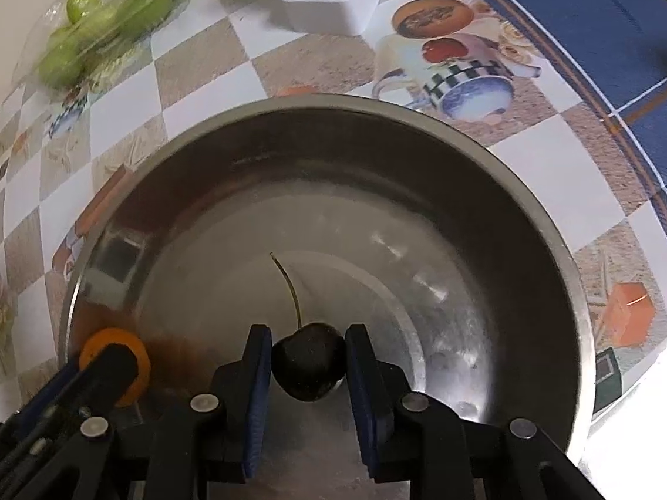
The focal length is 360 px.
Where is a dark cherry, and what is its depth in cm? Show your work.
Pixel: (308, 360)
Edges: (281, 388), (340, 334)
Apparent size = √((340 - 281)² + (388 - 334)²) = 80 px
Physical size ≈ 2.8 cm
Distance from the camera = focal length × physical size / apparent size = 360 × 2.8 / 80 = 12.6 cm
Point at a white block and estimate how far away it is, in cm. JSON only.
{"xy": [333, 8], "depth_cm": 16.8}
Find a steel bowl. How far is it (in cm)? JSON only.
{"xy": [529, 216], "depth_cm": 10.7}
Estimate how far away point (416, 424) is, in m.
0.070
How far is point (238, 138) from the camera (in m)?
0.153
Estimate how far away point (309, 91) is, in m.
0.182
